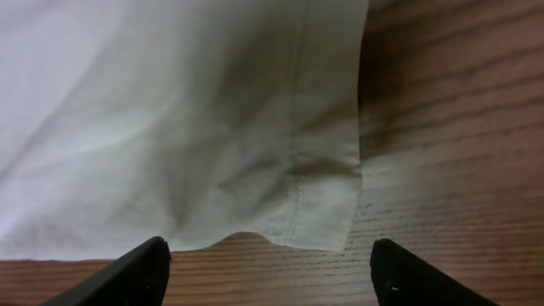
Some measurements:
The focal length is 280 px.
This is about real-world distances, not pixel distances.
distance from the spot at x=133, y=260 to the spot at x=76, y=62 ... 91 mm.
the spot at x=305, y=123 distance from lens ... 108 mm.
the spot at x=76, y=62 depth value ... 115 mm.
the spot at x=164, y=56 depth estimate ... 107 mm.
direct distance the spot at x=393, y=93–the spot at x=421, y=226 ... 66 mm.
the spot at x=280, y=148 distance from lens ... 111 mm.
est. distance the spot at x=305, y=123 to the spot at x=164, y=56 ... 61 mm.
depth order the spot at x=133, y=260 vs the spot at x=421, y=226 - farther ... The spot at x=421, y=226.
